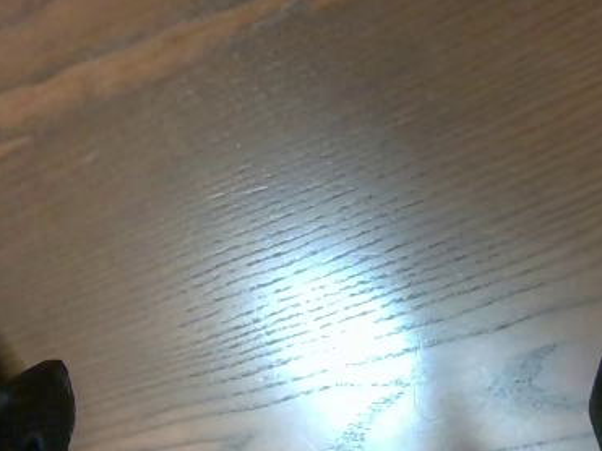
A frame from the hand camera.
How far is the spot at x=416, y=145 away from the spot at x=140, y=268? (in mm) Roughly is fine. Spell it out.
one hundred forty-two millimetres
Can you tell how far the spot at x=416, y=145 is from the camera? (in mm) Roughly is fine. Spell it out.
two hundred twenty millimetres
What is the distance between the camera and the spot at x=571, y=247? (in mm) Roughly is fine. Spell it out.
two hundred twenty-six millimetres
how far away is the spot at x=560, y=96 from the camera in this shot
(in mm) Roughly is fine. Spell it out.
two hundred six millimetres
